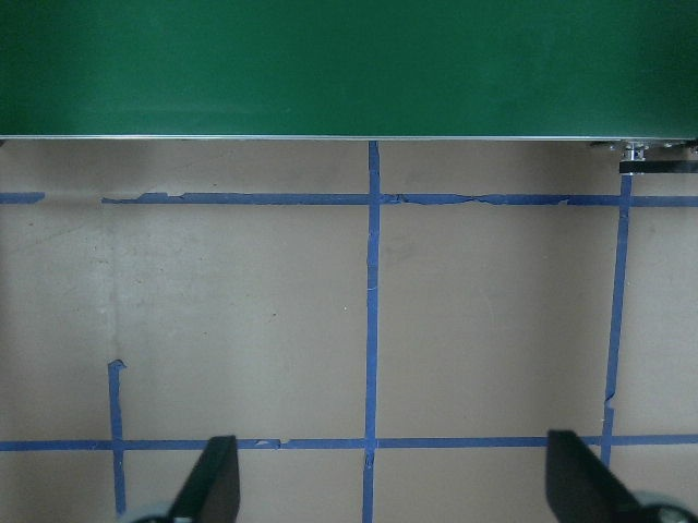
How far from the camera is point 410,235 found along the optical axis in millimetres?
476

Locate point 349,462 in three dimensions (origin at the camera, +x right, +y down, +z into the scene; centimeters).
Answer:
(-0.4, 20.2, 50.3)

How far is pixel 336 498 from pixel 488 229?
307mm

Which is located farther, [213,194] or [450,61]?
[213,194]

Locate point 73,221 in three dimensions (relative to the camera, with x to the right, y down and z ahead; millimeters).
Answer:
(-258, -36, 464)

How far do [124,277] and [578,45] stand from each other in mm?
438

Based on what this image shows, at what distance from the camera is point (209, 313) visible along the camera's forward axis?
479mm

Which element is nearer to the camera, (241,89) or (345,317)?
(241,89)

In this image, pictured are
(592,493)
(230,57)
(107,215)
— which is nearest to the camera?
(592,493)

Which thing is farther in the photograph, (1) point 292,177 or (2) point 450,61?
(1) point 292,177

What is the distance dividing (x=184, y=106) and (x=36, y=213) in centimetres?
19.5

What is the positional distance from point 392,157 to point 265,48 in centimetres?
14.8

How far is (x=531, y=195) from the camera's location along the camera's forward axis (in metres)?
0.476

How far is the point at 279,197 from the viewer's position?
467mm

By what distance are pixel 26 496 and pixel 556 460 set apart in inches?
21.73

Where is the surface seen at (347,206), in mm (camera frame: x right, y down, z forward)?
(-6, -51, 471)

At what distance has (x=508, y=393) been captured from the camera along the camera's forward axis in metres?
0.500

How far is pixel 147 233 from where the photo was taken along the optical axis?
1.534 feet

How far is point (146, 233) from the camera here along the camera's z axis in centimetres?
46.7

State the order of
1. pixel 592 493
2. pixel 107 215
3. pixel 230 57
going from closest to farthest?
pixel 592 493
pixel 230 57
pixel 107 215

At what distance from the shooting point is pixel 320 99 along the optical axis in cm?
38.7

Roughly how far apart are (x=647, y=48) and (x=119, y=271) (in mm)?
489

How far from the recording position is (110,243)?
467 mm
